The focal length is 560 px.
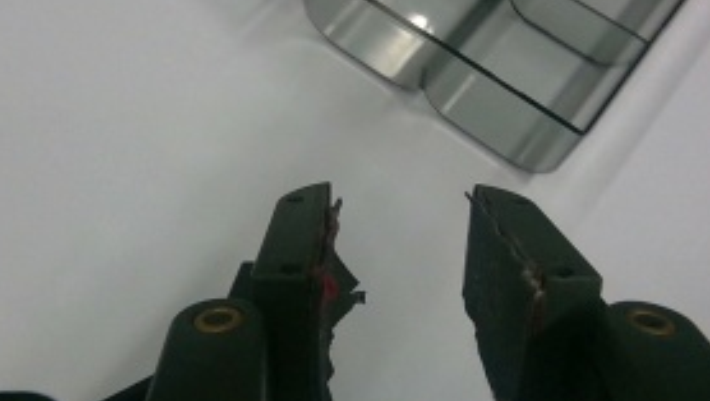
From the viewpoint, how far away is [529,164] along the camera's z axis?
213 millimetres

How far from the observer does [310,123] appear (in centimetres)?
23.1

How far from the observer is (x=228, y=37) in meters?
0.247

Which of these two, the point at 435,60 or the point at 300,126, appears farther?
the point at 300,126

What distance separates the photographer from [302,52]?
0.243 meters

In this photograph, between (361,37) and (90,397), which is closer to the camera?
(90,397)

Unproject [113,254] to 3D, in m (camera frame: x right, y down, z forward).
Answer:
(-0.094, 0.021, 0.214)

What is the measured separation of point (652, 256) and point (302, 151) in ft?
0.464

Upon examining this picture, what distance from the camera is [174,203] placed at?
22.1cm

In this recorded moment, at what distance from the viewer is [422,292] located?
20.7cm

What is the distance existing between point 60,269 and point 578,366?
0.656 ft

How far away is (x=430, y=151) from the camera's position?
226 millimetres

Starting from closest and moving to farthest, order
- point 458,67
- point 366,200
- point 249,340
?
point 249,340 → point 458,67 → point 366,200

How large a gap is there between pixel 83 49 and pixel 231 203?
0.335 feet

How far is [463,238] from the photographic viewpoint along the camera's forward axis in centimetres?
21.3

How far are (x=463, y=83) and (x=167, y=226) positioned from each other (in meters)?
0.125

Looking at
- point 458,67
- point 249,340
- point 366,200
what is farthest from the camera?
point 366,200

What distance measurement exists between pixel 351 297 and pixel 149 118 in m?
0.114

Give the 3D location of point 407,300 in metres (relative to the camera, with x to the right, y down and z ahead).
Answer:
(0.019, 0.037, 0.206)

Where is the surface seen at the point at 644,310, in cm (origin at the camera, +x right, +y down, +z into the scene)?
(3.8, 1.4, 7.3)

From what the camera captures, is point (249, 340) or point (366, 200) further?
point (366, 200)

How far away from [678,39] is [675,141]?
5.0 cm

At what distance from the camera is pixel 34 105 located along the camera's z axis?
237 millimetres
